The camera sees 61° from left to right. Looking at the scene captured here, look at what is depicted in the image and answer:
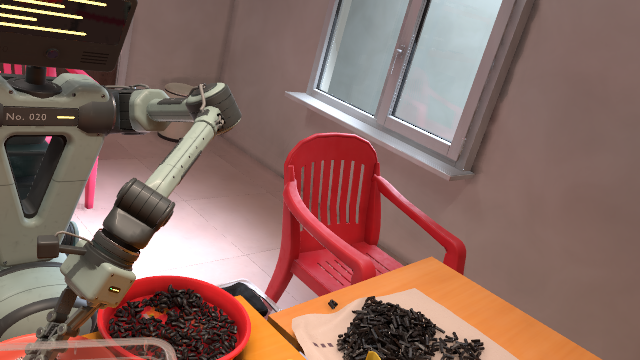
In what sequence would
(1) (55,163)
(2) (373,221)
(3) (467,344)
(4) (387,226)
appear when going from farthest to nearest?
(4) (387,226), (2) (373,221), (1) (55,163), (3) (467,344)

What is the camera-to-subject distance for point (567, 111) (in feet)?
7.737

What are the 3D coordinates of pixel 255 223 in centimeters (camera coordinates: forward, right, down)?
(299.3, -35.4, 23.9)

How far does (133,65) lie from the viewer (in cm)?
370.4

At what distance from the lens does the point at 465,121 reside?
2.603m

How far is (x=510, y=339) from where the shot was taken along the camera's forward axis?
1190 mm

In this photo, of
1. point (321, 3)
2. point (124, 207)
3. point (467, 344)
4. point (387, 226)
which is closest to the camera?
point (124, 207)

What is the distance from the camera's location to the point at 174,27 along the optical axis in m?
3.785

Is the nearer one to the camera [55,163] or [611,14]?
[55,163]

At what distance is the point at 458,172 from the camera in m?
2.625

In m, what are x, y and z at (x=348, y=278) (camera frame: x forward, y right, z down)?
(1.867, 0.098, 0.337)

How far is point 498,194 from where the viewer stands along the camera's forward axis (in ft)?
8.565

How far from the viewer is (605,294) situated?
2292mm

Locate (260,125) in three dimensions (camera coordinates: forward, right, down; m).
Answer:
(3.879, -0.423, -0.387)

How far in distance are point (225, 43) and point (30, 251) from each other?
3132 millimetres

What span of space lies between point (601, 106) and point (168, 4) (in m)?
2.758

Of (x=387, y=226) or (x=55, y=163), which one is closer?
(x=55, y=163)

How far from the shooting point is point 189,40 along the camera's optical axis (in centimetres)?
390.3

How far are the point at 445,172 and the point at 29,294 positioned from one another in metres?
1.881

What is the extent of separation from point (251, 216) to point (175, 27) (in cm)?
158.5

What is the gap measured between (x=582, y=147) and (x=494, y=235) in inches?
22.95

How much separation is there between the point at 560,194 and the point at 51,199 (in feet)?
6.696

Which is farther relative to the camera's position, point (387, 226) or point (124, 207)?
point (387, 226)
